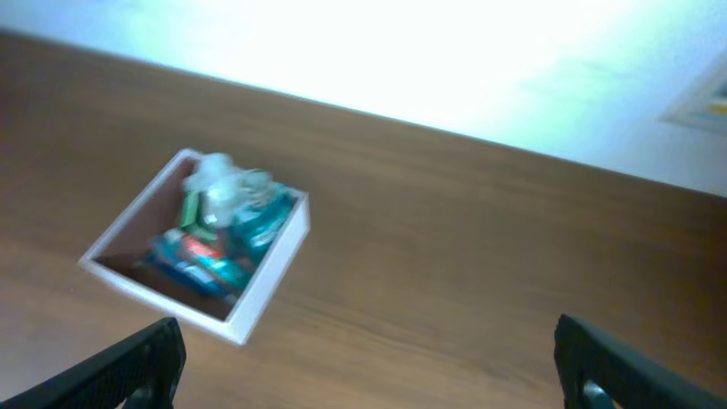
> camera to pixel (494, 186) distance pls
Measure in millimeters.
639 mm.
> Distance of pixel (270, 223) from the lens in millimeters?
447 mm.
> Who is nearer to the camera, pixel (314, 197) or pixel (286, 251)?
Pixel (286, 251).
> I need to know if pixel (257, 255) is closer than 1200 mm to the camera. Answer yes or no.
Yes.
> From this vantage point, how far off is pixel (294, 193) in millimeters?
490 mm.
